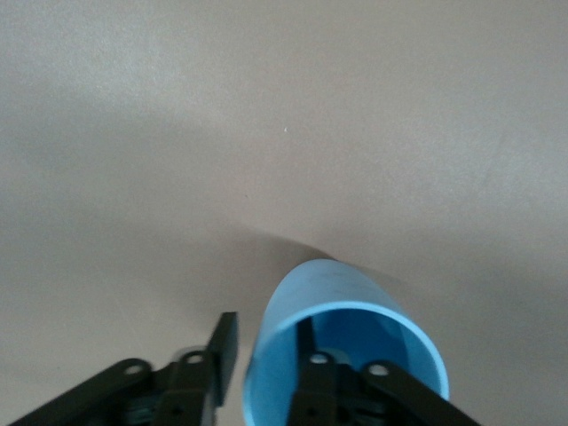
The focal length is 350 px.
Question: Is moving up or moving down in the wrist cam view what aims the gripper at the blue cup @ 306,306?
Answer: In my own camera frame, to point at the blue cup @ 306,306 I have to go up.

Question: Should the jaws be shifted right to match up with the blue cup @ 306,306? (yes/no)
Answer: Yes.

Question: Guess how far the blue cup @ 306,306 is from the lens.
Answer: The distance from the camera to the blue cup @ 306,306 comes out to 0.120 meters.

